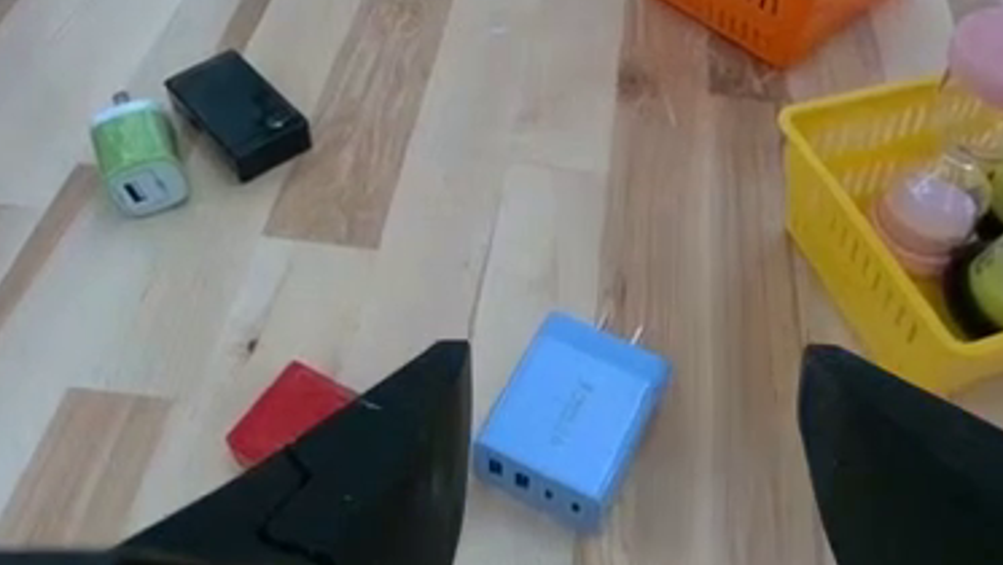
1. Could you tell me whether the light-blue block seen at <568, 418> would fit into a gap 10 centimetres wide?
Yep.
2. Report the depth value at the yellow basket seen at <861, 135>. Roughly is fine.
Around 35 centimetres.
3. Could you tell me how far apart the light-blue block seen at <568, 418> and the yellow basket seen at <861, 135> really are? Roughly is fine.
Around 17 centimetres.
